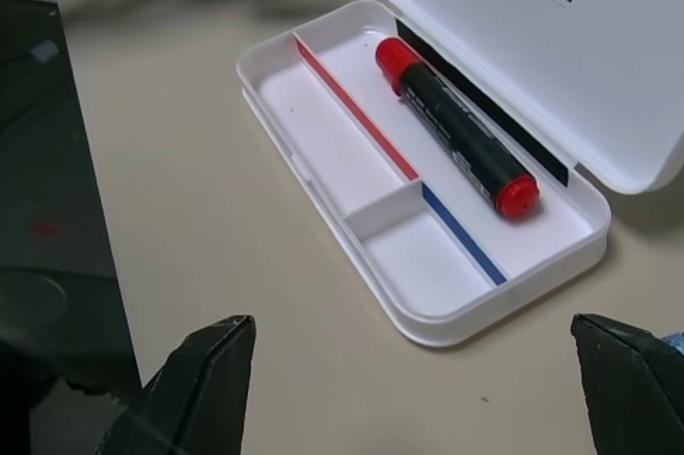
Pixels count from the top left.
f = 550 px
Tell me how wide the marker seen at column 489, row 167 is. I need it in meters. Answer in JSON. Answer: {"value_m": 0.016}
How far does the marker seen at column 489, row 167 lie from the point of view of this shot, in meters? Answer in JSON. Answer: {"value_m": 0.204}
